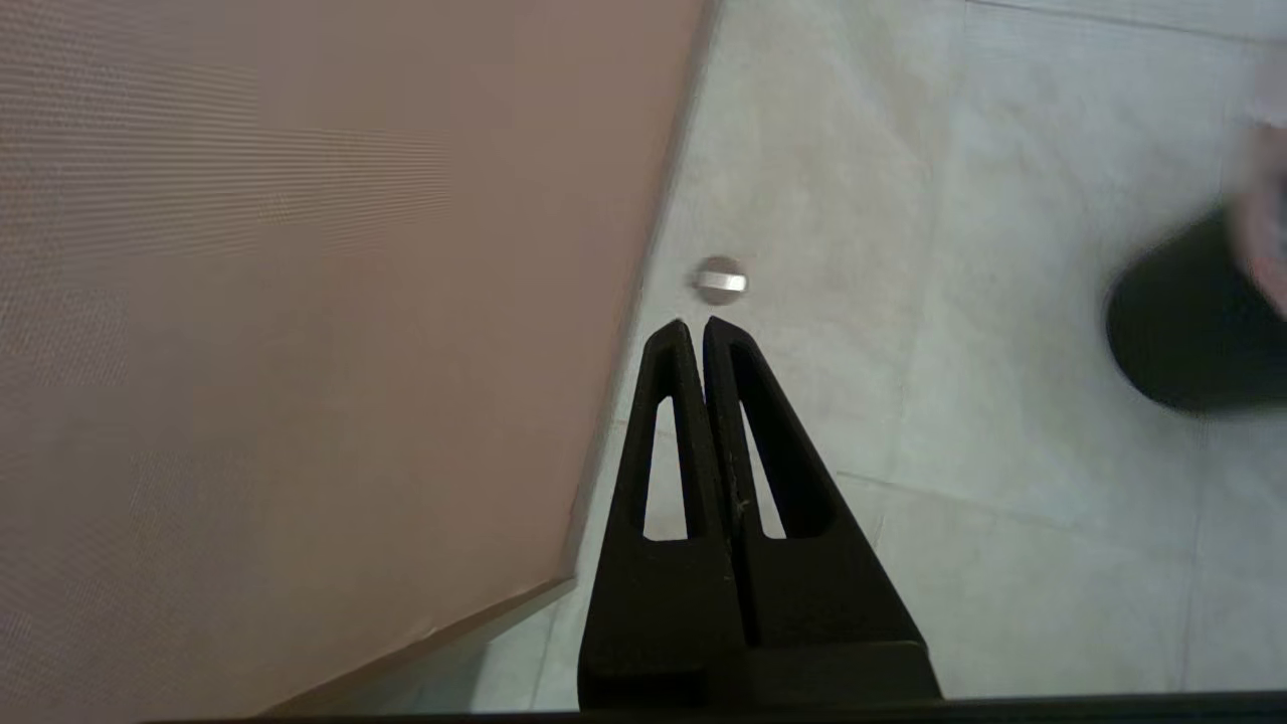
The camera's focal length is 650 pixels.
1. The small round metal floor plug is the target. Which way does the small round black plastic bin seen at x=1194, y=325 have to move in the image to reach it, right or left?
left
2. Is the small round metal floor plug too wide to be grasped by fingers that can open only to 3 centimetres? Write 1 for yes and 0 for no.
1
